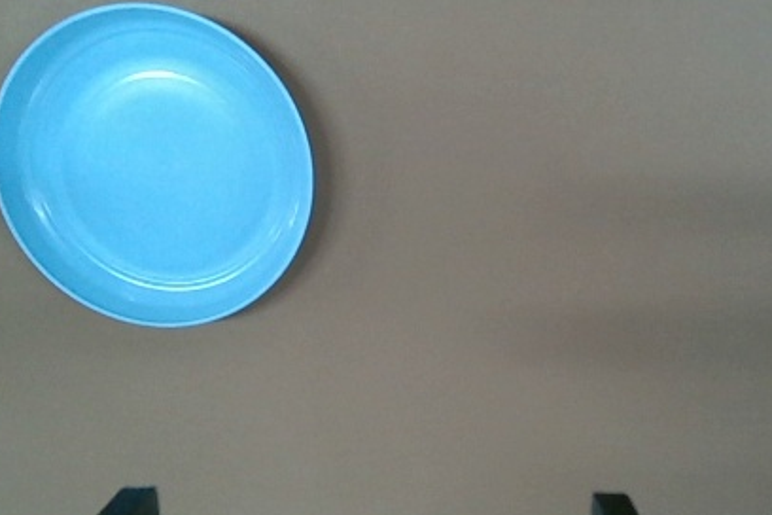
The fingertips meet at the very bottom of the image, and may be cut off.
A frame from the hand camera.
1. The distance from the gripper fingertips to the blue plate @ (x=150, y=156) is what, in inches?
approx 14.0 in
